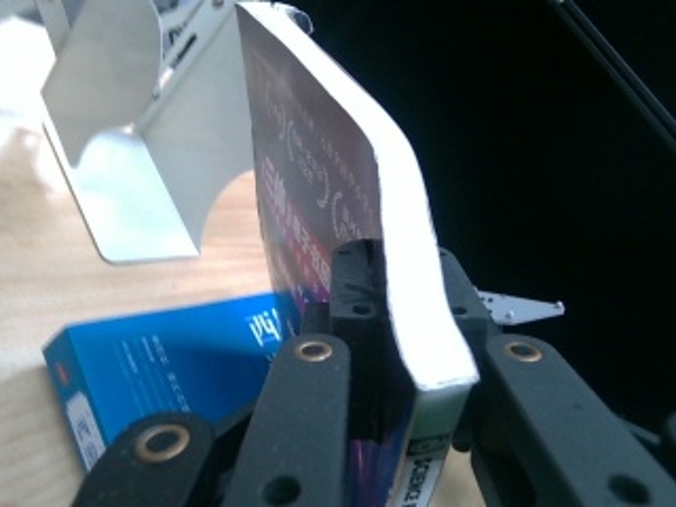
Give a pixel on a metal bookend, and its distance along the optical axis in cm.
[146, 136], 42 cm

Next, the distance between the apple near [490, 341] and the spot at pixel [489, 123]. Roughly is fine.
no apple visible

